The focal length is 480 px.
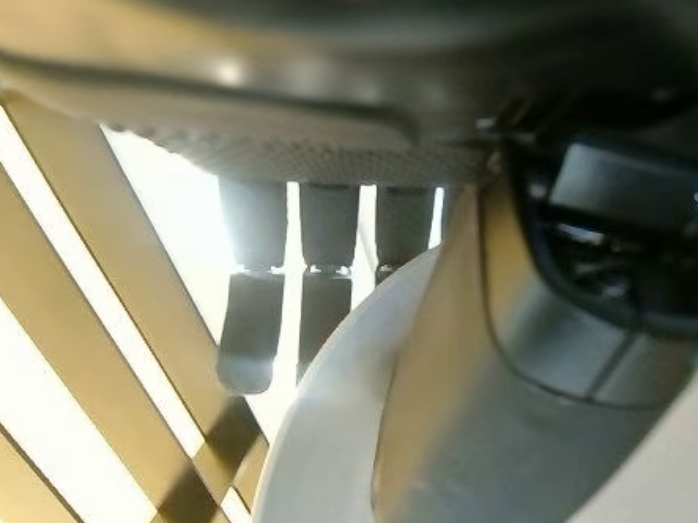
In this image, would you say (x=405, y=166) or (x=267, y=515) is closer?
(x=405, y=166)

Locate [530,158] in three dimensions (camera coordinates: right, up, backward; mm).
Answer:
(21, 12, -56)

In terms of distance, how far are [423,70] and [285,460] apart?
0.276 ft

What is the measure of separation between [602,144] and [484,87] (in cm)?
1.5

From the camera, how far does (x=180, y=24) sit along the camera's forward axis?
50 millimetres

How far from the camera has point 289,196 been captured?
0.111 m

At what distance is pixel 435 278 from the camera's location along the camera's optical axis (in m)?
0.073

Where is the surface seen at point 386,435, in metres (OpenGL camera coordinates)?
(0.007, -0.033, -0.086)

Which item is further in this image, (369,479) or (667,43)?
(369,479)

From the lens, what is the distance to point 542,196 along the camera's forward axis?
0.054 metres

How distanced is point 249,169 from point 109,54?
0.029 meters

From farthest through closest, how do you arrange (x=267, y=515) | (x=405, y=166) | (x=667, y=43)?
1. (x=267, y=515)
2. (x=405, y=166)
3. (x=667, y=43)

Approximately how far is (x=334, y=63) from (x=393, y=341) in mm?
62

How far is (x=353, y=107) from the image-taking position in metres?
0.056

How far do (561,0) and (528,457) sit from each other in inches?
2.05

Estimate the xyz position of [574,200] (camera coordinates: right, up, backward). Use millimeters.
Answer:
(26, 7, -54)

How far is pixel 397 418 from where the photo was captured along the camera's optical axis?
0.081m

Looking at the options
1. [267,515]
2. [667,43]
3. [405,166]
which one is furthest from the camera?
[267,515]

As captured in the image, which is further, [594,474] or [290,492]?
[290,492]

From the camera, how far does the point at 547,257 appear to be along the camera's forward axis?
0.051 m

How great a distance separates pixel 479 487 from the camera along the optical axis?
66 mm

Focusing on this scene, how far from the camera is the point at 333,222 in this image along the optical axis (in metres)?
0.119

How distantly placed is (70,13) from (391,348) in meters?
0.074
